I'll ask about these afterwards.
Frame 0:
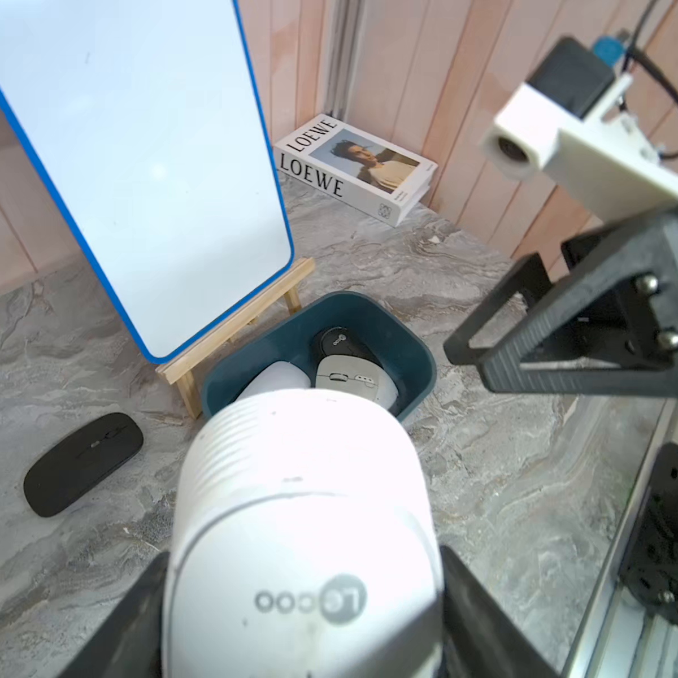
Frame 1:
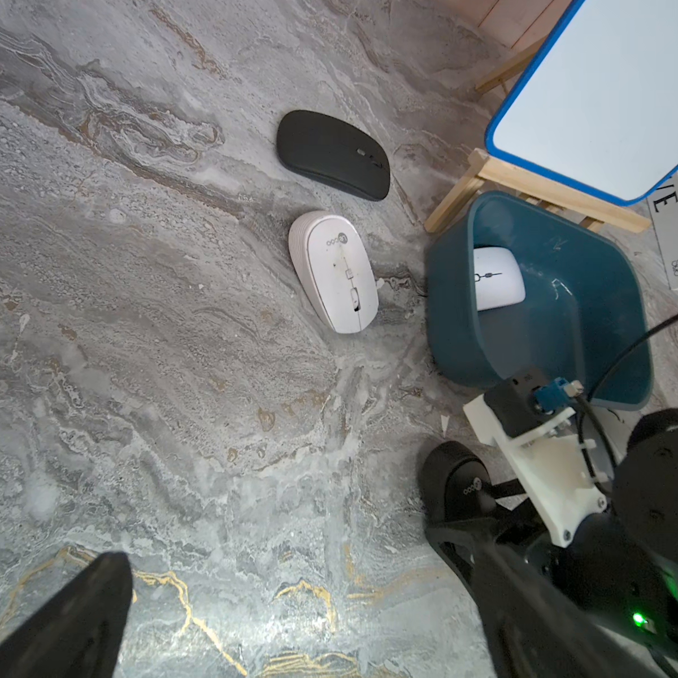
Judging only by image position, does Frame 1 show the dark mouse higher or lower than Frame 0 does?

Higher

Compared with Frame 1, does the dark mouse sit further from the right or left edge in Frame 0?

Right

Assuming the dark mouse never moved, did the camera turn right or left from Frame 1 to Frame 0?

Right

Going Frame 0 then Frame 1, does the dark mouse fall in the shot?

No

